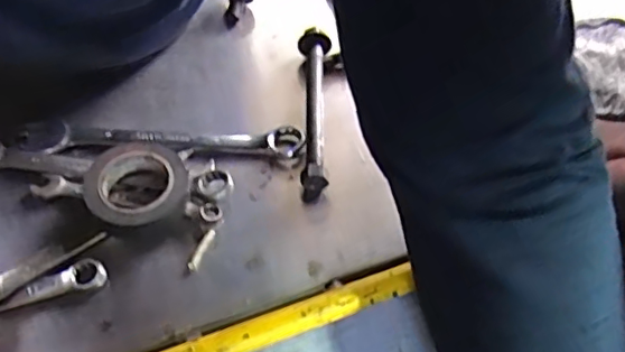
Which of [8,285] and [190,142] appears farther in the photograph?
[190,142]

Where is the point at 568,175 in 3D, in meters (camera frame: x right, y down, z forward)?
(0.116, 0.000, 0.285)

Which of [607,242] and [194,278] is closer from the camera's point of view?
[607,242]

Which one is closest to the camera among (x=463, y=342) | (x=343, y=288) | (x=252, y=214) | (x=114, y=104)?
(x=463, y=342)

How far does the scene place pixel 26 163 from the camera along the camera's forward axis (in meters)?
0.388

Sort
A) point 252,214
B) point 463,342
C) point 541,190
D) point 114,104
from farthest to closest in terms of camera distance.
point 114,104 → point 252,214 → point 463,342 → point 541,190

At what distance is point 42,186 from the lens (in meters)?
0.378

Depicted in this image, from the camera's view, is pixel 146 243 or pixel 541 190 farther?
pixel 146 243

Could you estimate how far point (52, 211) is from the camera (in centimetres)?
37.6

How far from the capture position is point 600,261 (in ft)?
0.946

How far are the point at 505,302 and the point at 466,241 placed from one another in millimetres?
33

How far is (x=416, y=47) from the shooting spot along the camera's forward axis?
0.251 meters

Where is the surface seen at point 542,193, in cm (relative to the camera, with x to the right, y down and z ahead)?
(10.4, 0.8, 28.4)

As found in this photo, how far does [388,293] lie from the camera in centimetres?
35.9

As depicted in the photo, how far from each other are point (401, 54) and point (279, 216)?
169 millimetres

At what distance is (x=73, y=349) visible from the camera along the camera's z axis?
32.7 cm

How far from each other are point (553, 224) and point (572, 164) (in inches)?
1.14

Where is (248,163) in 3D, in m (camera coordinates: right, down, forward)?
(-0.042, -0.008, 0.410)

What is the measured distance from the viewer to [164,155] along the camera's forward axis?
37.5 cm

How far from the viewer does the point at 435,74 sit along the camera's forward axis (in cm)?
25.5

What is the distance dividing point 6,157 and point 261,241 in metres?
0.167

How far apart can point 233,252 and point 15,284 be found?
11.9cm

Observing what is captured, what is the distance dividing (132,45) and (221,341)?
209mm
